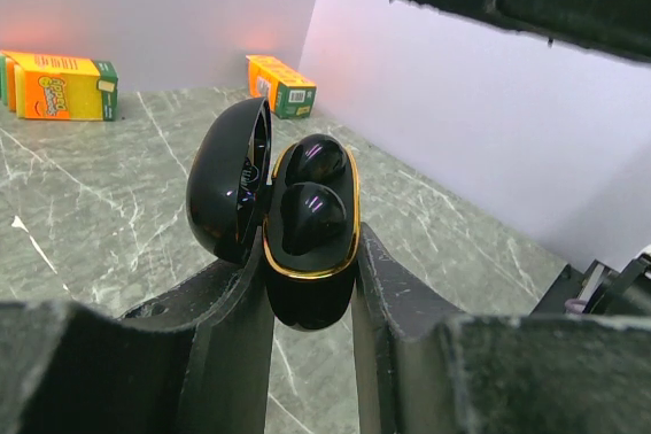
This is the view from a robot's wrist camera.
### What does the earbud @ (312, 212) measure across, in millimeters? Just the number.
16

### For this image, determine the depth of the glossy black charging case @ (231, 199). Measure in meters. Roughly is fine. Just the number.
0.09

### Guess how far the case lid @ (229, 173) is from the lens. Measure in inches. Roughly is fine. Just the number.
4

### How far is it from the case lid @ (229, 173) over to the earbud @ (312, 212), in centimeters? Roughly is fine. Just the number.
2

